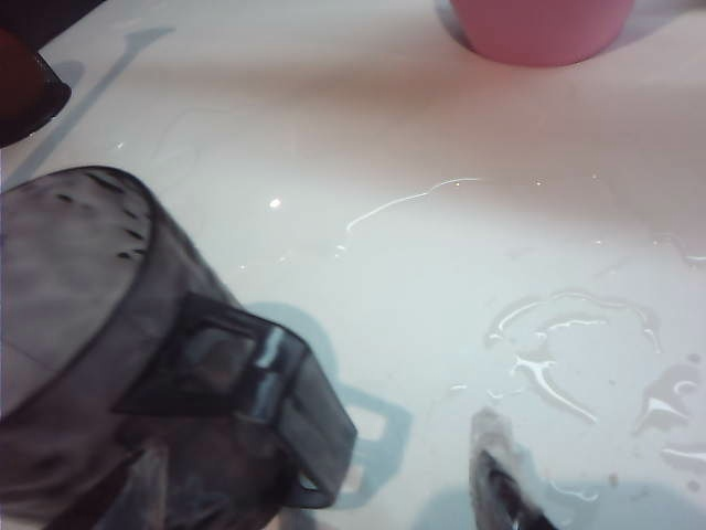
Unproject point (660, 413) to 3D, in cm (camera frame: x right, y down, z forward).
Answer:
(8.6, 4.3, 14.5)

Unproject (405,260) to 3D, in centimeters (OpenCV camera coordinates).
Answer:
(1.9, -0.1, 20.7)

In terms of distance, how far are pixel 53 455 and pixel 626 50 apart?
282 millimetres

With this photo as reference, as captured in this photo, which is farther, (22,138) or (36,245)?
(22,138)

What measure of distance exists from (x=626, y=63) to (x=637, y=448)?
18.7 cm

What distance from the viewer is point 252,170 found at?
0.909ft

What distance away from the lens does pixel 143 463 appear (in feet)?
0.29

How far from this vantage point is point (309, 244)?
0.23 meters

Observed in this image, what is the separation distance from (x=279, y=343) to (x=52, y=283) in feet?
0.18

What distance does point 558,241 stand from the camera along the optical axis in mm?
191

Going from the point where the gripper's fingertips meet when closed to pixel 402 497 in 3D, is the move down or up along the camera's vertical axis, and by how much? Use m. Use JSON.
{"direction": "down", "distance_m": 0.033}

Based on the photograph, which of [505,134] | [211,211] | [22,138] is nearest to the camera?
[505,134]

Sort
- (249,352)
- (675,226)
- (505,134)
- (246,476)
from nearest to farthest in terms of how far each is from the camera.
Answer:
(249,352), (246,476), (675,226), (505,134)

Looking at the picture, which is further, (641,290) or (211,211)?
(211,211)

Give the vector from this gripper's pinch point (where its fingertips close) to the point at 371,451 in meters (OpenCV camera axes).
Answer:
(0.013, 0.023, 0.066)

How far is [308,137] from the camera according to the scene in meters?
0.28

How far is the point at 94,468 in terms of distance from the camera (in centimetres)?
9.2

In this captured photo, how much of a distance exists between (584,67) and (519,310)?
0.477 feet

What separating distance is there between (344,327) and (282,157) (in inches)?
4.81

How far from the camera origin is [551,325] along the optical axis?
0.17m

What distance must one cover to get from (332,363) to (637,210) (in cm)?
12.8

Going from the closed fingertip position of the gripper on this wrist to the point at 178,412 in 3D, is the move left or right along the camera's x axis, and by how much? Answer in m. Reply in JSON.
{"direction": "left", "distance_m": 0.026}

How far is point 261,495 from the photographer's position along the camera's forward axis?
0.14 m

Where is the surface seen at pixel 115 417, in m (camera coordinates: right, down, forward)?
(-0.044, 0.028, 0.092)

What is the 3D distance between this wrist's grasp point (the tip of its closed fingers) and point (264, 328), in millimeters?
27

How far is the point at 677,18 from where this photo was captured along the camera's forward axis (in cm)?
25.3

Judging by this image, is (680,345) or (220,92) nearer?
(680,345)
